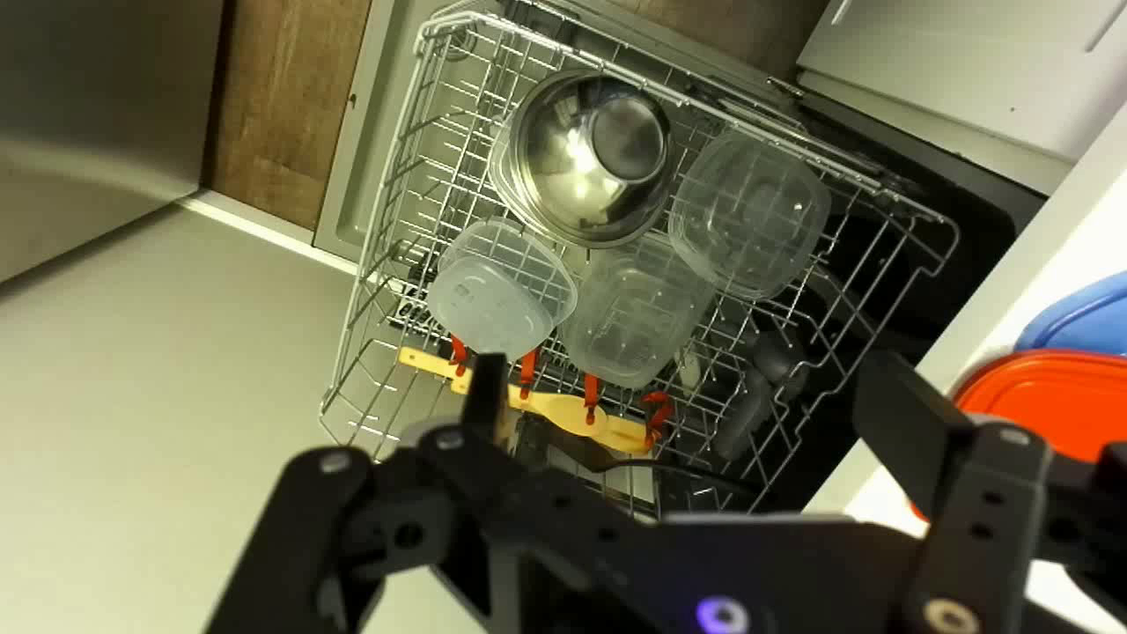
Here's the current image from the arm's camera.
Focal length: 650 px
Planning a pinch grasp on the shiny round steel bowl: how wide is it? roughly 17.7 cm
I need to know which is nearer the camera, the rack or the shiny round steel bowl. the shiny round steel bowl
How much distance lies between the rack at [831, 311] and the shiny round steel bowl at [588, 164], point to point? roughly 34.1 cm
